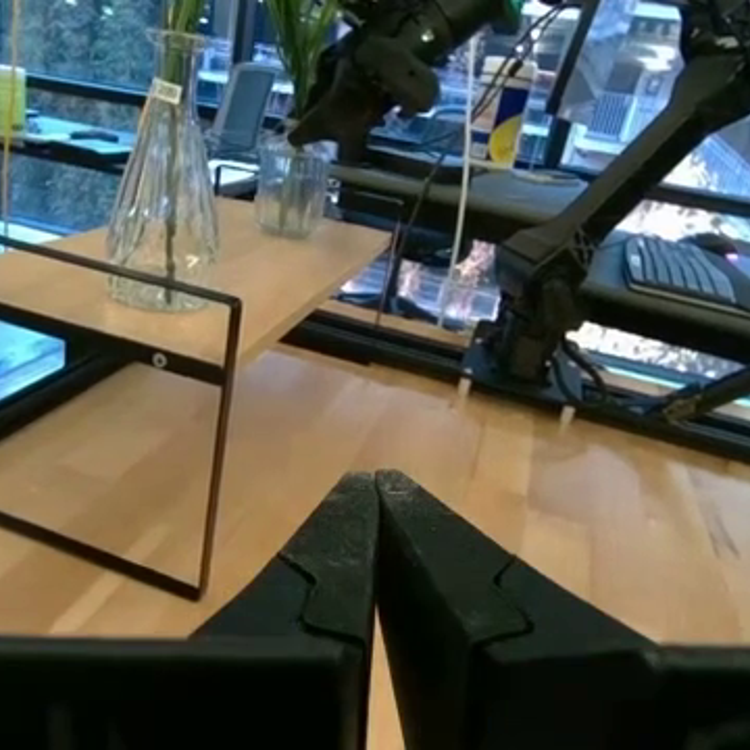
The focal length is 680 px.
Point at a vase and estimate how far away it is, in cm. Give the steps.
Location: (294, 165)
Opposite edges: (259, 184), (326, 191)
Apparent size = sqrt((326 - 259)^2 + (191 - 184)^2) = 67 px
Physical size ≈ 5.9 cm
Depth = focal length * physical size / apparent size = 680 * 5.9 / 67 = 59.9 cm
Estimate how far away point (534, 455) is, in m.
0.609
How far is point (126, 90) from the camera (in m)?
3.172
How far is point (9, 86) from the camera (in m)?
2.131
